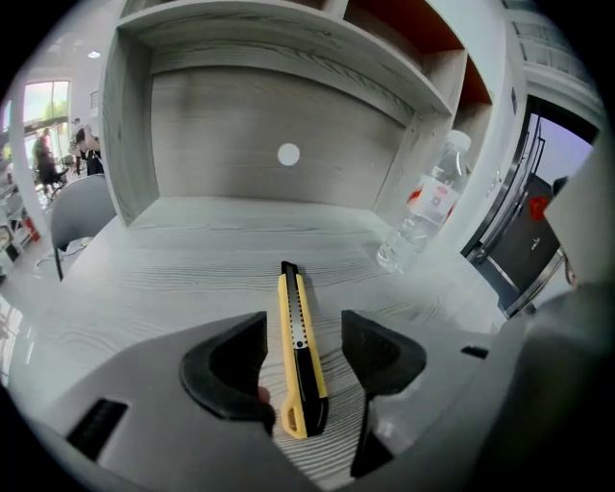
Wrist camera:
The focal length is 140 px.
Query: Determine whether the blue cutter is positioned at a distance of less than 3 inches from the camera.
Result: The camera can't see the blue cutter from here.
